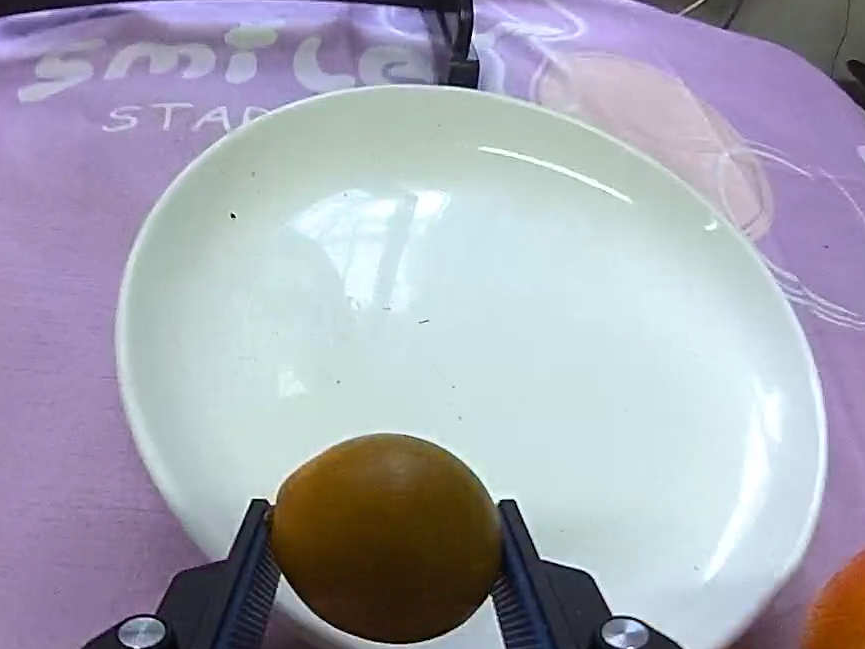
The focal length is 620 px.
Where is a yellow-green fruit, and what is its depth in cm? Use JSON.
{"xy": [387, 531], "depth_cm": 9.5}
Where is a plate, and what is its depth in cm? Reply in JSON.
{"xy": [465, 269], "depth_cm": 24.0}
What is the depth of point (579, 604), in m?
0.085
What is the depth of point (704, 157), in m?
0.316
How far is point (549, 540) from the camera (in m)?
0.182
